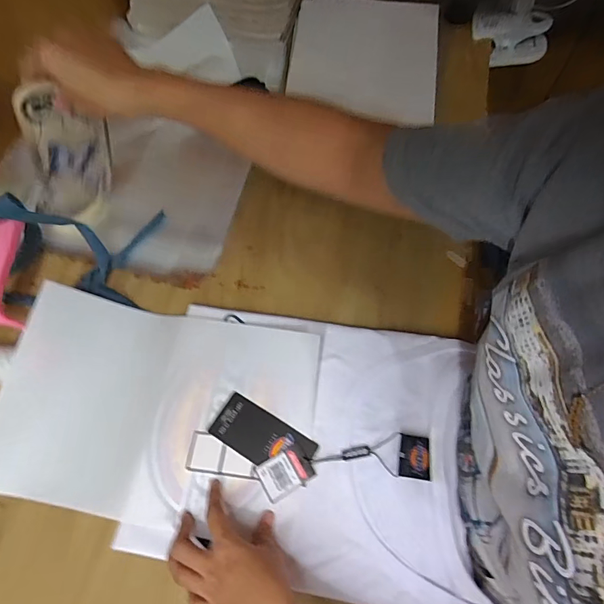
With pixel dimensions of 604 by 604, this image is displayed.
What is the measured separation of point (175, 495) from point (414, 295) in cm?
34.6

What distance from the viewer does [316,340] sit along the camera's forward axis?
0.42 metres

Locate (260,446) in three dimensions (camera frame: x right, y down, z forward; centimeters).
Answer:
(-4.2, 14.8, 40.7)

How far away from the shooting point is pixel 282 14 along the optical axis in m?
0.65

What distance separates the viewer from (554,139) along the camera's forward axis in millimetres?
223

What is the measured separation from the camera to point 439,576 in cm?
34.3

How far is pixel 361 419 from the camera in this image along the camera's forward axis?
416 mm

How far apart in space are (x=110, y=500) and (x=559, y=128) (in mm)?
476

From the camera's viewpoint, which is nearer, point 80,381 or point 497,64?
point 80,381

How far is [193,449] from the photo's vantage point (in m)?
0.41

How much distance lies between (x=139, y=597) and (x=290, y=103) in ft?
1.53

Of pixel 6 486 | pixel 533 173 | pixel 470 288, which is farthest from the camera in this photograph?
pixel 470 288

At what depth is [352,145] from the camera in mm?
340

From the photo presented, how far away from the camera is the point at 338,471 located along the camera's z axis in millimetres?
392

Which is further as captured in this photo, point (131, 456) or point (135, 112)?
point (131, 456)

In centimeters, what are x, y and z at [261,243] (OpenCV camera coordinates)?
(-5.2, -7.4, 52.3)

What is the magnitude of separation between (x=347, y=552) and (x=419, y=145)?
35.4 centimetres

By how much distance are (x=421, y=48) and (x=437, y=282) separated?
0.50 meters

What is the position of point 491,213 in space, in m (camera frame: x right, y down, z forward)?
(0.132, -0.061, 0.276)

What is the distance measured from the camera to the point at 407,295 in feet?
1.62

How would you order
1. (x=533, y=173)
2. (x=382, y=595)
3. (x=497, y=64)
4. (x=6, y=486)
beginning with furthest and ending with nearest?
(x=497, y=64) > (x=6, y=486) > (x=382, y=595) > (x=533, y=173)

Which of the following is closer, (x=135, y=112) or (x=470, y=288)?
(x=135, y=112)

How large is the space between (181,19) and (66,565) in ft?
2.58
